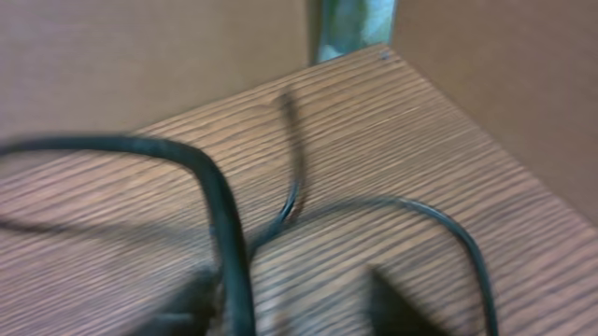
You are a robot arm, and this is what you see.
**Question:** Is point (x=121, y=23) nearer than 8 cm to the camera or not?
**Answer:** No

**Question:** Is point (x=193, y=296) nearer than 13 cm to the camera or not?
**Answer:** Yes

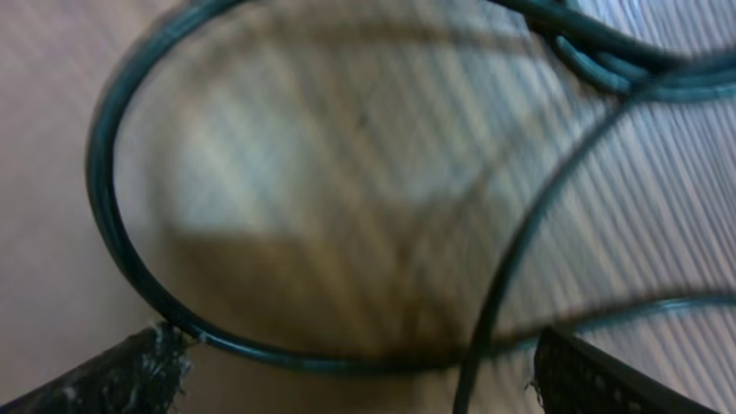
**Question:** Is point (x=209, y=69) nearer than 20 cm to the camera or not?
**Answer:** Yes

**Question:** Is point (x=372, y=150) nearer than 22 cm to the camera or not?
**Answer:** Yes

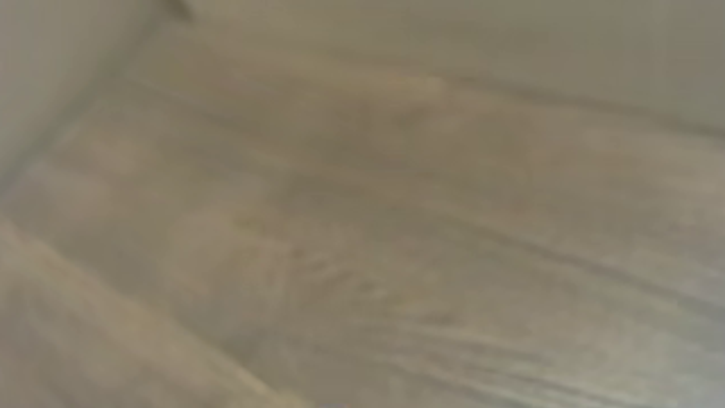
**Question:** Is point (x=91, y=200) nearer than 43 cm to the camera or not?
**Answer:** No

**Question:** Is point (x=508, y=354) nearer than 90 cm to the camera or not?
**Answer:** Yes

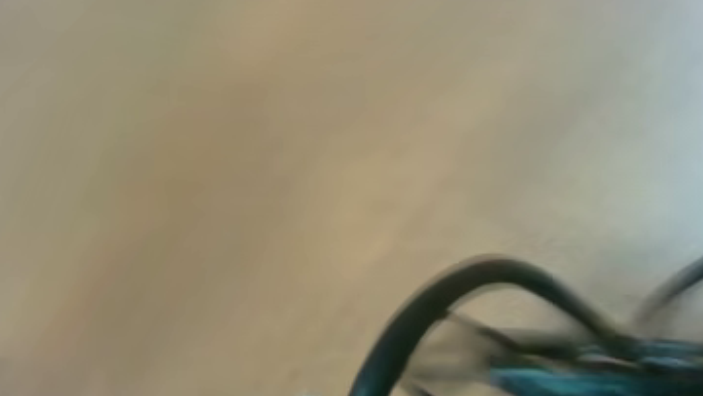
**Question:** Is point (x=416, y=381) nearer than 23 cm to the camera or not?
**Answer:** No

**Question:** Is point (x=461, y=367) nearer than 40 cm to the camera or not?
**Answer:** Yes

